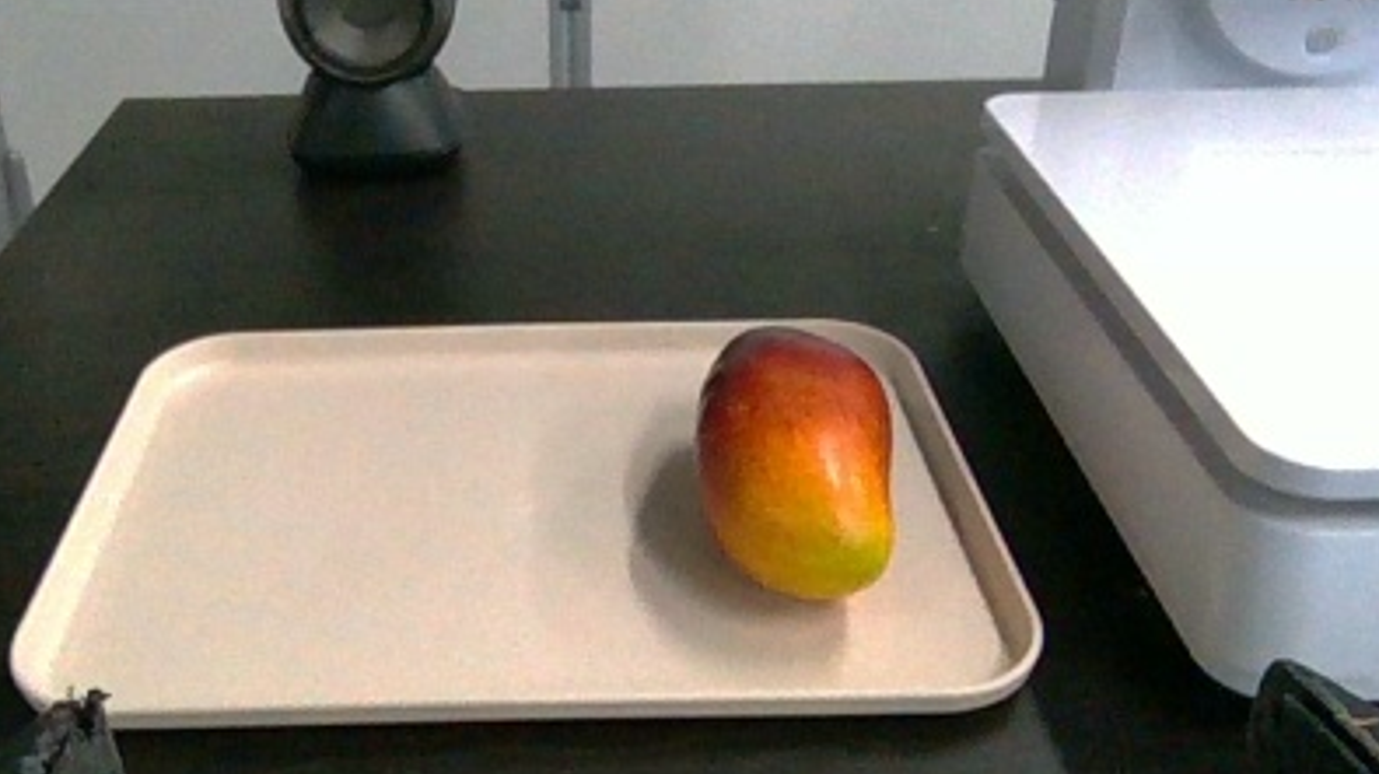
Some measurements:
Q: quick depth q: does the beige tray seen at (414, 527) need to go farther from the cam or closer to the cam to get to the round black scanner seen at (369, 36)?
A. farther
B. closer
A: A.
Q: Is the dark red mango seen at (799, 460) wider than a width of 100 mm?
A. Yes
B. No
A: B.
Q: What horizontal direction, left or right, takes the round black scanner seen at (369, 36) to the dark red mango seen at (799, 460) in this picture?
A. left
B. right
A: B.
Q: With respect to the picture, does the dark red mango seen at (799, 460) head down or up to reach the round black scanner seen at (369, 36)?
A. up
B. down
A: A.
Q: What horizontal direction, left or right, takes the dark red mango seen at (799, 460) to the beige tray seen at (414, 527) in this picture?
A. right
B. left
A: B.
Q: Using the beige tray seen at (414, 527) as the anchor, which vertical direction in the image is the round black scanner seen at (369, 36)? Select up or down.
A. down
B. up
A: B.
